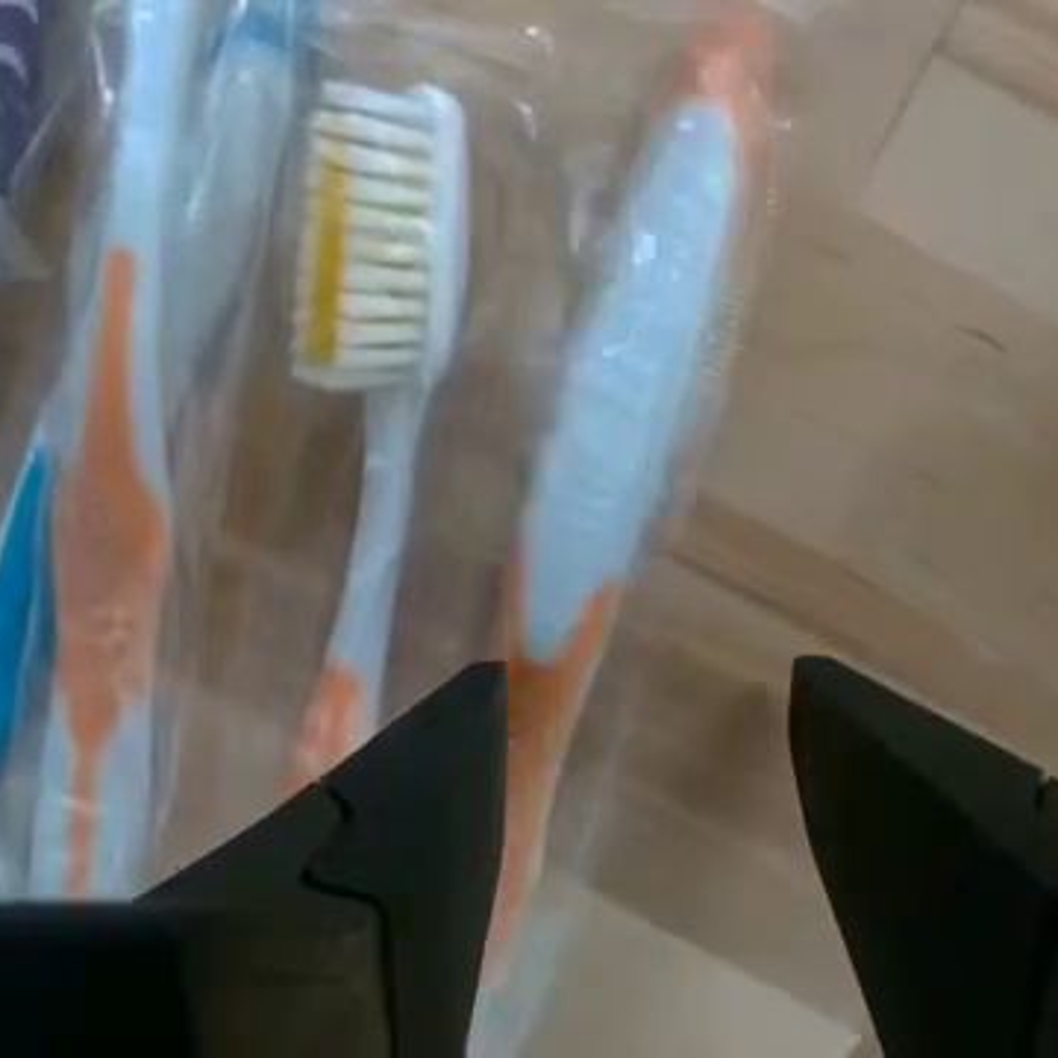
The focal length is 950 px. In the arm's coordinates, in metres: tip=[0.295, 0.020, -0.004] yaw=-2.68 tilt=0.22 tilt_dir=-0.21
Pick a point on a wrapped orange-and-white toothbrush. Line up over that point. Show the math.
Wrapped orange-and-white toothbrush: at (601, 483)
Where the gripper would land: (669, 667)
Offset right in the picture ≈ -0.008 m
Offset up in the picture ≈ 0.023 m
Picture right, in the arm's axes = (cos(yaw), sin(yaw)) = (cos(-2.68), sin(-2.68)) = (-0.895, -0.445)
Picture up, in the arm's axes = (-sin(yaw), cos(yaw)) = (0.445, -0.895)
Move = offset right × picture right + offset up × picture up = -0.008 × (-0.895, -0.445) + 0.023 × (0.445, -0.895) = (0.017, -0.017) m
Target = tip + move = (0.295, 0.020) + (0.017, -0.017) = (0.312, 0.003) m
Length of the move = √(0.017² + (-0.017)²) = 0.024 m
Lined up already (within 0.02 m)? 0.024 ≥ 0.02, so no
